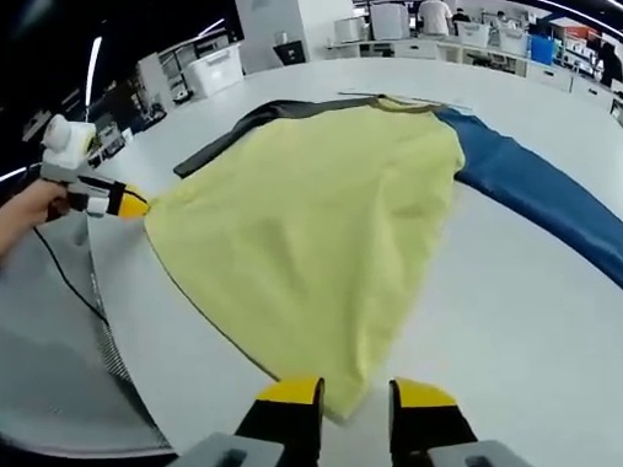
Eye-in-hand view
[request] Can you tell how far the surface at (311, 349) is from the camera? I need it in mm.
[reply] 142 mm, roughly.
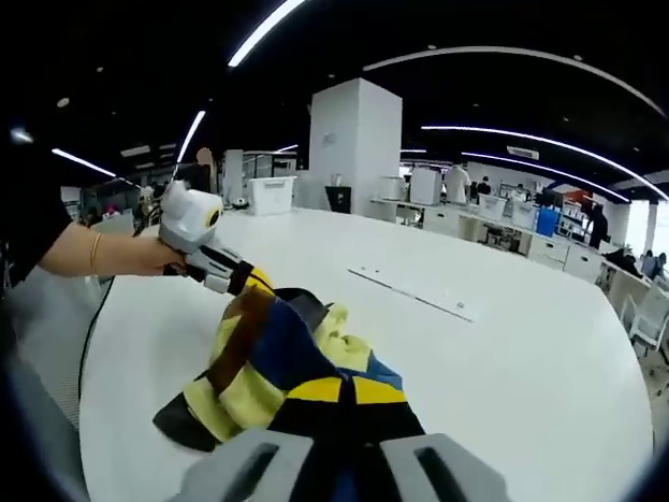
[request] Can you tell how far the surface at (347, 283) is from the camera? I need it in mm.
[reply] 442 mm, roughly.
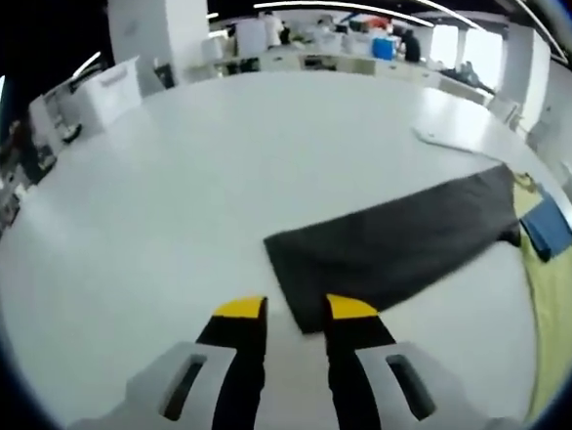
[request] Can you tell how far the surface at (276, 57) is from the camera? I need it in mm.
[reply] 1572 mm, roughly.
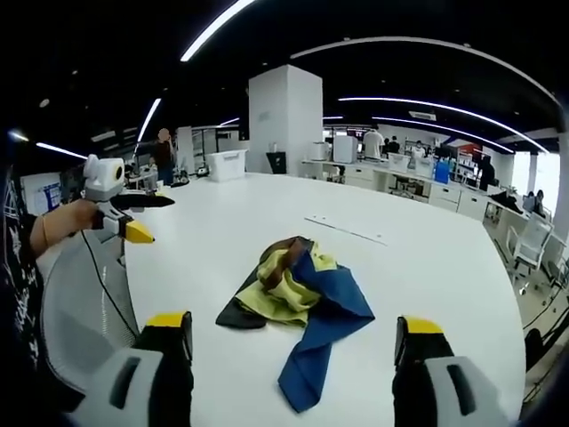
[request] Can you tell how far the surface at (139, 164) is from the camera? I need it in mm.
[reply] 3991 mm, roughly.
